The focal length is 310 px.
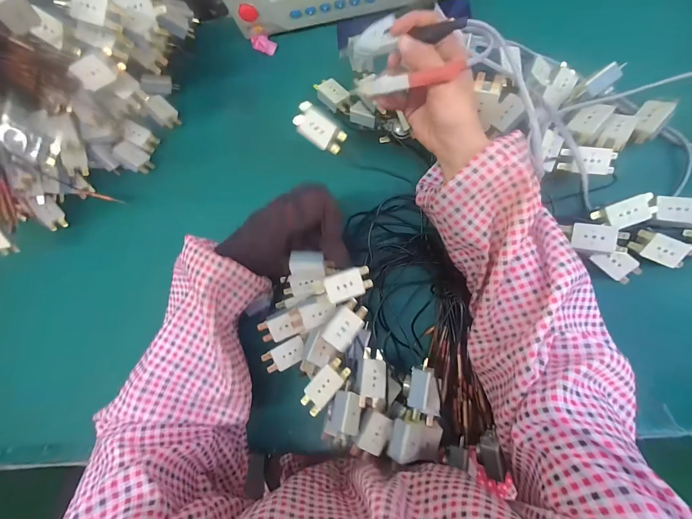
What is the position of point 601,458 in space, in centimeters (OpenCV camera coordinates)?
(17.4, 13.5, 21.4)

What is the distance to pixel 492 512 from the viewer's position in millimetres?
217

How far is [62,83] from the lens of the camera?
15.22 inches

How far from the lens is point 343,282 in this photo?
31.6 centimetres

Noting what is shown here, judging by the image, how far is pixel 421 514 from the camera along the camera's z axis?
243mm

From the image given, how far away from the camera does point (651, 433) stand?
1.110ft

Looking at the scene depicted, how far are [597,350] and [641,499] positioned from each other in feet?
0.343

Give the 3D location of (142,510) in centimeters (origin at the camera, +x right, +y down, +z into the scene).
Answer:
(-15.3, 18.9, 23.6)

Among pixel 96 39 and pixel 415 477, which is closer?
pixel 415 477

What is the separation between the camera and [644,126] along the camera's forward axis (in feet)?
1.143

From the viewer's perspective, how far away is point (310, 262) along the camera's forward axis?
352mm

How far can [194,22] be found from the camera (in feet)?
1.499

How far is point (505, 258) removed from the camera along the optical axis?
10.73 inches

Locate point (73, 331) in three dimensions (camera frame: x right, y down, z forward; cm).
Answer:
(-51.1, 13.5, 58.8)

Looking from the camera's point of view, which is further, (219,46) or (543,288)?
(219,46)

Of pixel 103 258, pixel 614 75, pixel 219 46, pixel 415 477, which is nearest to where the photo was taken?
pixel 415 477

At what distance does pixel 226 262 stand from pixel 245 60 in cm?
34.7

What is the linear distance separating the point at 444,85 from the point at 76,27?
0.385 m

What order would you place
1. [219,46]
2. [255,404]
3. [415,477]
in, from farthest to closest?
[255,404], [219,46], [415,477]

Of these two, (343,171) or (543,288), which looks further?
(343,171)

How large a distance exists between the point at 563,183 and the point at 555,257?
0.140 m

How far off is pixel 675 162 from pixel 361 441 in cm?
46.8

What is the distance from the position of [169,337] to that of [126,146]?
0.296 metres
